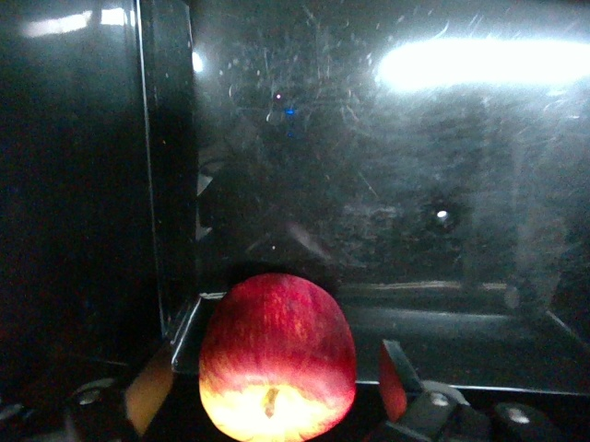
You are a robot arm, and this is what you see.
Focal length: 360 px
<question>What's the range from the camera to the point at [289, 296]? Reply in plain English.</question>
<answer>It's about 160 mm away.</answer>
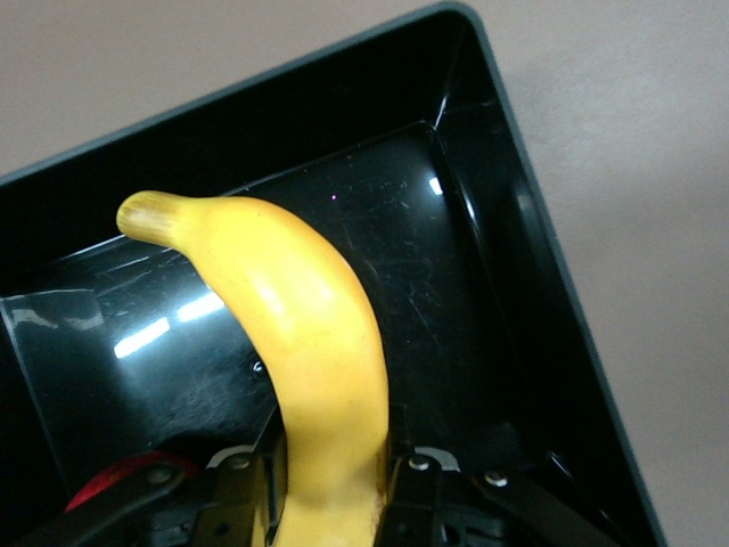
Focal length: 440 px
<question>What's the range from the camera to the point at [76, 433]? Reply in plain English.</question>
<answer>It's about 282 mm away.</answer>
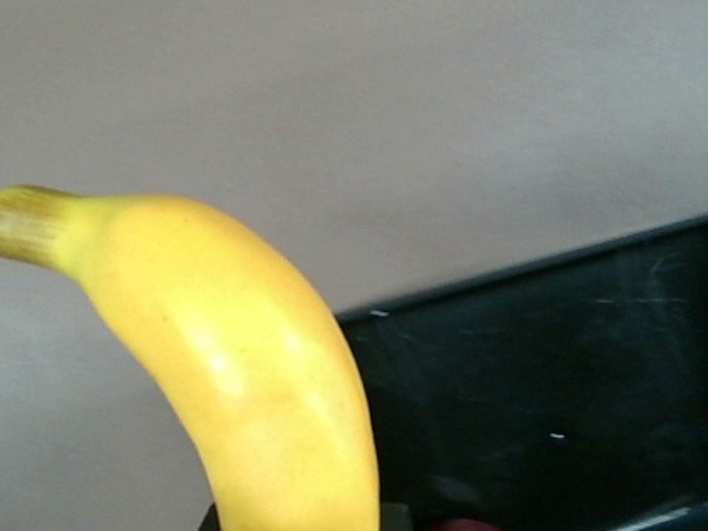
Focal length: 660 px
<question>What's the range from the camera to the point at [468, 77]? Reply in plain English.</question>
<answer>It's about 410 mm away.</answer>
